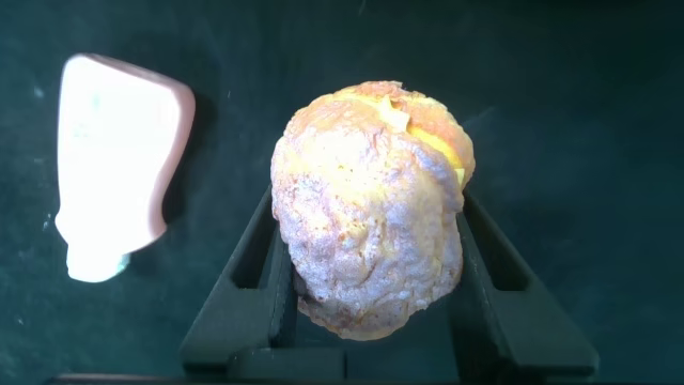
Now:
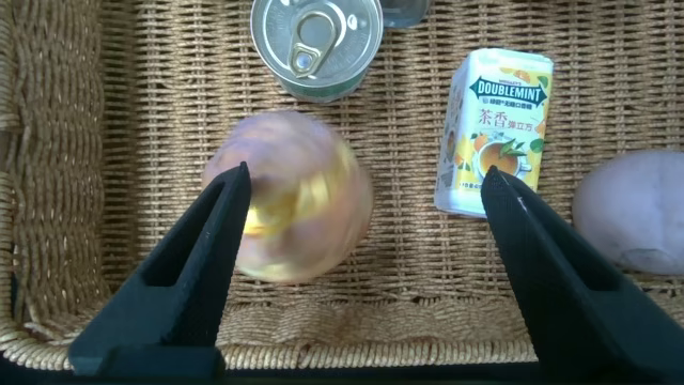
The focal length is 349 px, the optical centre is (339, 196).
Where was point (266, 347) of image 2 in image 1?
out of view
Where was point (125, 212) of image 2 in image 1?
out of view
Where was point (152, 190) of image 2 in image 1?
out of view
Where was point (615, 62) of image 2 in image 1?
out of view
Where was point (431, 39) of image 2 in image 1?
out of view
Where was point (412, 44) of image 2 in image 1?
out of view
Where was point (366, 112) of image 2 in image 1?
out of view
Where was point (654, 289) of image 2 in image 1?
out of view
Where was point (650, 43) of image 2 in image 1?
out of view
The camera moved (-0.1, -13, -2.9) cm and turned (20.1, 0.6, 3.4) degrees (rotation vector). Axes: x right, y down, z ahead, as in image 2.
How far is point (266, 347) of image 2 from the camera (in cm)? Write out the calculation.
Same point in image 1: out of view, so can't triangulate
Depth ≈ 15.3 cm
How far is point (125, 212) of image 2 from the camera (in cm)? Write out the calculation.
Same point in image 1: out of view, so can't triangulate
Depth ≈ 20.8 cm
